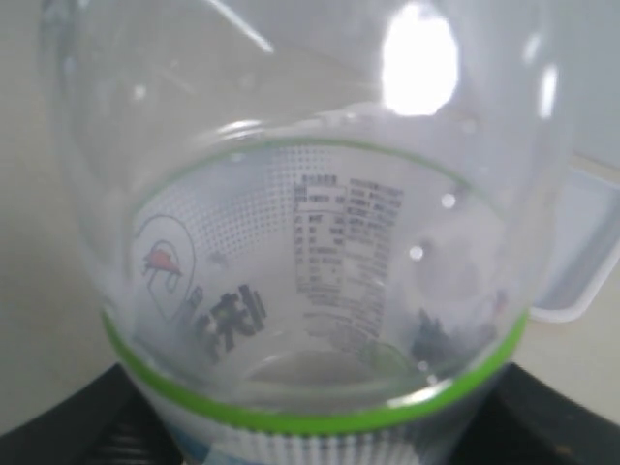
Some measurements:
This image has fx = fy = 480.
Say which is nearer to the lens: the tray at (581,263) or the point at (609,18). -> the tray at (581,263)
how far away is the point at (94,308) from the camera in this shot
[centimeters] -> 23.2 cm
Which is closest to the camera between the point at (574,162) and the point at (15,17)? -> the point at (574,162)
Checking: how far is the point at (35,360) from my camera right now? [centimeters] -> 20.6 cm
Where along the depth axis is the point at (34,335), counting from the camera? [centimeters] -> 21.7 cm
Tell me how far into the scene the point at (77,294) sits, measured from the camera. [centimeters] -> 23.8 cm
